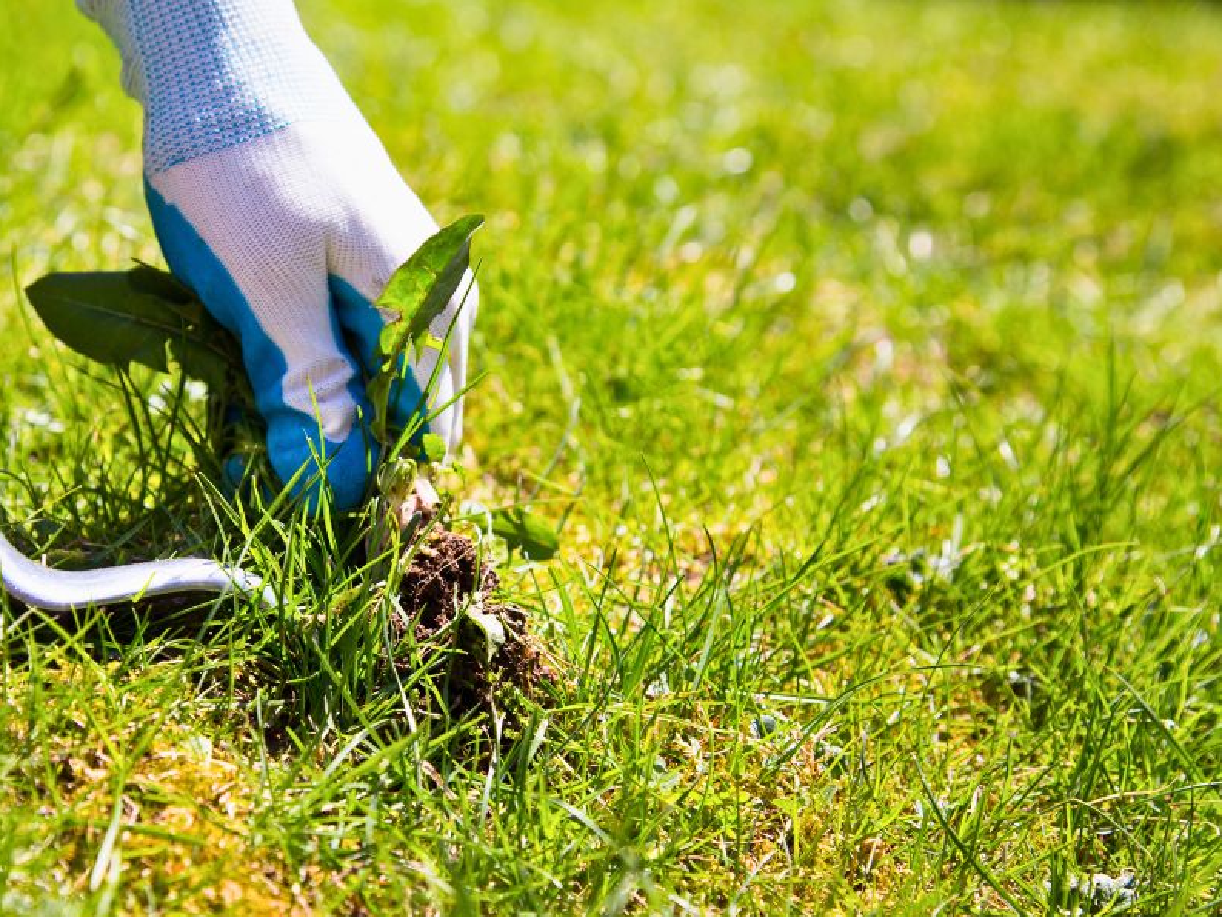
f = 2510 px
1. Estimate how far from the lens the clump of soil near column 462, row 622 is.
32.7 in
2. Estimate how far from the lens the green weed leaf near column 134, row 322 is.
35.4 in
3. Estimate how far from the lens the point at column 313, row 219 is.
33.7 in
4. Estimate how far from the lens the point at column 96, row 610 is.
31.9 in
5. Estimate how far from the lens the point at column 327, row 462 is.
33.7 in
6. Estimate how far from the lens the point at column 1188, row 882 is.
31.7 in
